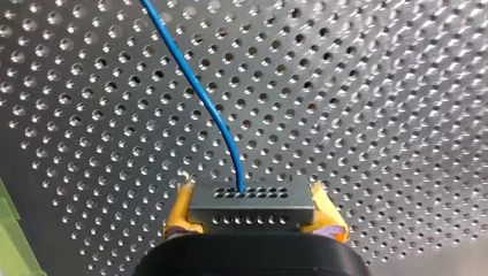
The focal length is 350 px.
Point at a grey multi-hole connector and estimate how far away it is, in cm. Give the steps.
Position in the image: (273, 207)
Opposite edges: (188, 209), (312, 202)
Size in pixels = sqrt((312 - 188)**2 + (209 - 202)**2) = 124 px
Real size ~ 4.1 cm
Distance from the camera = focal length * real size / size in pixels = 350 * 4.1 / 124 = 11.6 cm
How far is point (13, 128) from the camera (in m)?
0.295
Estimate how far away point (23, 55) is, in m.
0.273
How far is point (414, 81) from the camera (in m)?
0.306
